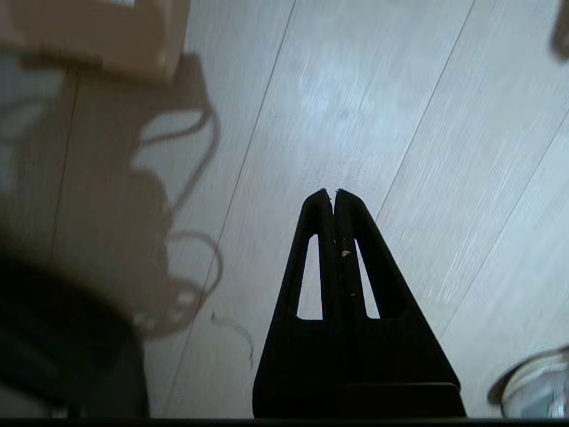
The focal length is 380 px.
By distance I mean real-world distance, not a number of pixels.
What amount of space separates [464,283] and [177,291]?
0.477 metres

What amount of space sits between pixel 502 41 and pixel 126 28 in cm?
45.9

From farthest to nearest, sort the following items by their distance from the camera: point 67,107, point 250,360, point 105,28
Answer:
point 250,360, point 67,107, point 105,28

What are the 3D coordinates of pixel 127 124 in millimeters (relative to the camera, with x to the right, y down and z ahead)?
(-194, -109, 475)

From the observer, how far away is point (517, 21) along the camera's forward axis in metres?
0.478

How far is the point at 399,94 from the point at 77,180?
43.3cm

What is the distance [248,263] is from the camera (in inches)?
22.67

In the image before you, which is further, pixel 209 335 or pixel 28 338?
pixel 209 335

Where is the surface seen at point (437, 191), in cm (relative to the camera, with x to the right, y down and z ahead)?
(23.0, -3.3, 56.4)

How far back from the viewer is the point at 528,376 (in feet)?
2.451

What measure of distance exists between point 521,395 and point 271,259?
0.612 metres

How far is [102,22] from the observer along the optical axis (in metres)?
0.299

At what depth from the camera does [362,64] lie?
478 mm

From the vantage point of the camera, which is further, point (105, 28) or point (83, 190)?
point (83, 190)

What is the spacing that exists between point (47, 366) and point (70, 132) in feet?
0.882

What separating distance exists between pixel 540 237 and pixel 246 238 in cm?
49.8

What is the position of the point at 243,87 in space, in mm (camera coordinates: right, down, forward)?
(-51, -156, 473)

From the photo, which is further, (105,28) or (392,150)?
(392,150)

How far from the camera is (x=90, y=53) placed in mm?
306

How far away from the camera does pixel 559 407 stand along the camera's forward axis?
2.325 feet

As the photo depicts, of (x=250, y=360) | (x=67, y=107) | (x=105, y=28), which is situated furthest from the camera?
(x=250, y=360)

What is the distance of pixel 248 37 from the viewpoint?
45.2 centimetres

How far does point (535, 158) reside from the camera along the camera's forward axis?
56.3 cm
